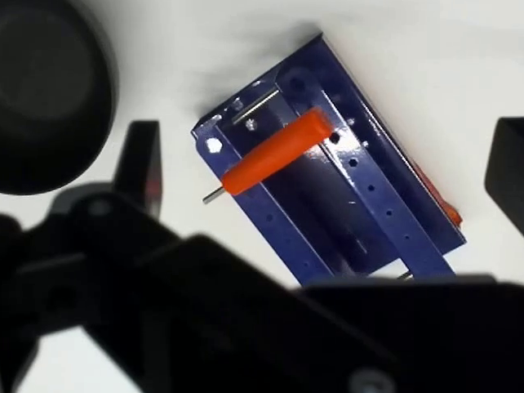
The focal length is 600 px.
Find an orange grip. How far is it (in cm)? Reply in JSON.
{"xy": [308, 128], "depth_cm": 42.8}
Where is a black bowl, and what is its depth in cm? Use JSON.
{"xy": [4, 75], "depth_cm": 53.8}
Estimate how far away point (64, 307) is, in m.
0.114
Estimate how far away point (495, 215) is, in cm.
49.1
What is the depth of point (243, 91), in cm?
49.2
